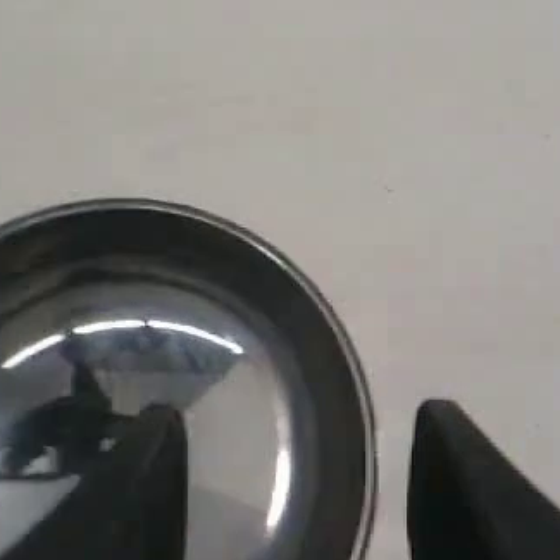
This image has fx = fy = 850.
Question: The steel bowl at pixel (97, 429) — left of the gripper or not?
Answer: yes

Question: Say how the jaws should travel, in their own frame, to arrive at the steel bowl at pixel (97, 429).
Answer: 0.062 m to the left, 0.077 m down and 0.127 m forward

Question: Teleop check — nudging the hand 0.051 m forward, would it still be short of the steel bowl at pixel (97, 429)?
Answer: yes

